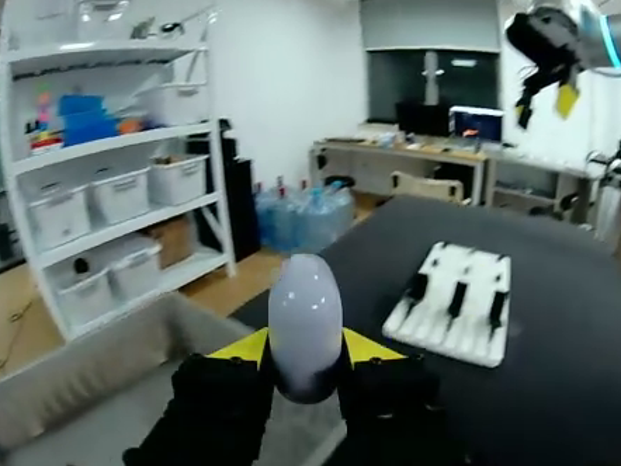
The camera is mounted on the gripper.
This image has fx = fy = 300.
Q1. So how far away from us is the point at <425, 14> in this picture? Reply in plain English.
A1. The camera is separated from the point at <425, 14> by 231.9 cm.

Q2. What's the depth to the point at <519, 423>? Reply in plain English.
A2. The distance from the camera to the point at <519, 423> is 19.2 cm.

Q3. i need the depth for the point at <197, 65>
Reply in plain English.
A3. The distance from the camera to the point at <197, 65> is 162.4 cm.

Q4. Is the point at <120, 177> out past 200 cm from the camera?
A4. No

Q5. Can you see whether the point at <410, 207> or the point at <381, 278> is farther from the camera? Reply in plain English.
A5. Seen from the camera, of the point at <410, 207> and the point at <381, 278> the further one is the point at <410, 207>.

